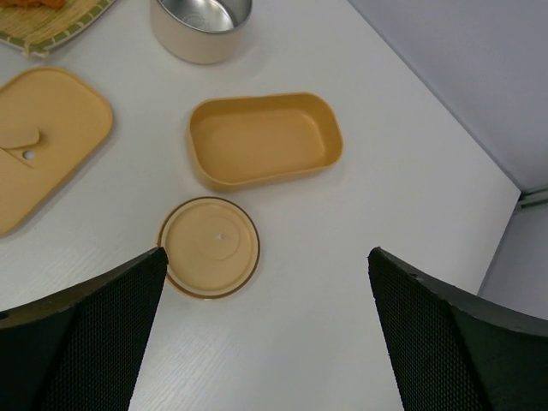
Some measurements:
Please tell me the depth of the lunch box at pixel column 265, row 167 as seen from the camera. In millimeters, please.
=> 419mm
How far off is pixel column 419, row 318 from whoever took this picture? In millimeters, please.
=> 99mm
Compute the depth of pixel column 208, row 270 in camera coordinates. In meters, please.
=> 0.357m
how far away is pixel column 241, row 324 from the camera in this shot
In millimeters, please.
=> 365mm
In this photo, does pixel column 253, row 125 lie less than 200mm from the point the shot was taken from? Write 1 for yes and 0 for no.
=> 0
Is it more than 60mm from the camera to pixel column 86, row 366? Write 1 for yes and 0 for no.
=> 1
